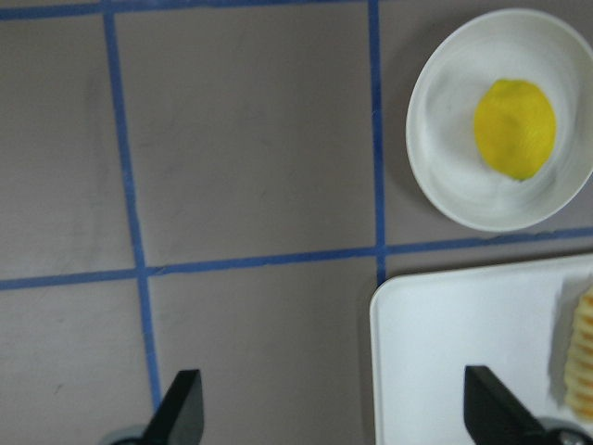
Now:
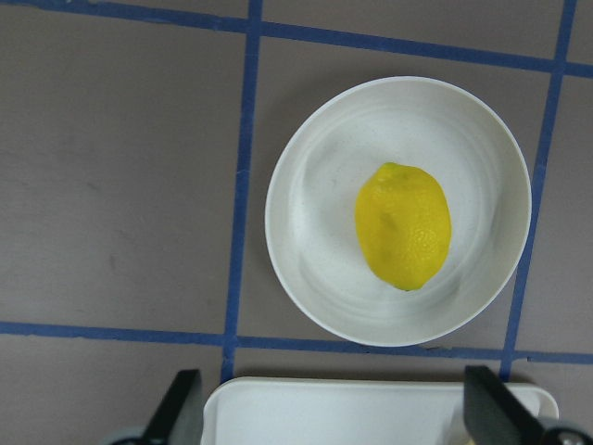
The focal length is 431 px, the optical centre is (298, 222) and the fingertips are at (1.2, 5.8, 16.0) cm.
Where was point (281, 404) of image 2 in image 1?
[427, 296]
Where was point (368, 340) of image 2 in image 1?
[497, 227]
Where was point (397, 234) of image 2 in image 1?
[519, 129]
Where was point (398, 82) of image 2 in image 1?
[494, 17]
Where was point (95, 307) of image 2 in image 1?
[277, 238]
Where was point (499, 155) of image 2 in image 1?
[576, 65]
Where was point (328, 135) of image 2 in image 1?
[441, 70]
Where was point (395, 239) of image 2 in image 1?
[518, 133]
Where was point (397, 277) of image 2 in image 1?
[519, 166]
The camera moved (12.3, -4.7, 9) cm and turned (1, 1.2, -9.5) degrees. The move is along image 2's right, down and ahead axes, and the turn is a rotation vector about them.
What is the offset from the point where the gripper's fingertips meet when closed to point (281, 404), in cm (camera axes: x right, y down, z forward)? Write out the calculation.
Match in image 1: (427, 296)
Lens distortion: small
Without the rotation = (427, 296) rotated by (-1, -1.2, 9.5) degrees = (403, 323)
Parallax in x = 403 - 281 = 122 px
Pixels from centre = 403 - 298 = 105 px
Depth = (focal length * move right - pixels from centre * move ahead) / parallax = (431 * 12.3 - 105 * 9) / 122 = (5301.3 - 945) / 122 = 4356.3 / 122 = 35.7 cm
Right of the camera = (x - centre x) * depth / focal length = (281 - 298) * 35.7 / 431 = -1.4 cm
Down from the camera = (y - centre y) * depth / focal length = (404 - 222) * 35.7 / 431 = 15.1 cm
From the fingertips = (right, down, depth) - fingertips = (-1.4, 15.1, 35.7) - (1.2, 5.8, 16.0) = (-2.6, 9.3, 19.7) cm
Would the fingertips close on that exact spot? no
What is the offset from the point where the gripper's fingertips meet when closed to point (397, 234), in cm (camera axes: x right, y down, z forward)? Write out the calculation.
Match in image 1: (519, 129)
Lens distortion: small
Without the rotation = (519, 129) rotated by (-1, -1.2, 9.5) degrees = (519, 174)
Parallax in x = 519 - 397 = 122 px
Pixels from centre = 519 - 298 = 221 px
Depth = (focal length * move right - pixels from centre * move ahead) / parallax = (431 * 12.3 - 221 * 9) / 122 = (5301.3 - 1989) / 122 = 3312.3 / 122 = 27.2 cm
Right of the camera = (x - centre x) * depth / focal length = (397 - 298) * 27.2 / 431 = 6.2 cm
Down from the camera = (y - centre y) * depth / focal length = (234 - 222) * 27.2 / 431 = 0.8 cm
From the fingertips = (right, down, depth) - fingertips = (6.2, 0.8, 27.2) - (1.2, 5.8, 16.0) = (5.0, -5.0, 11.2) cm
Would the fingertips close on that exact spot? no
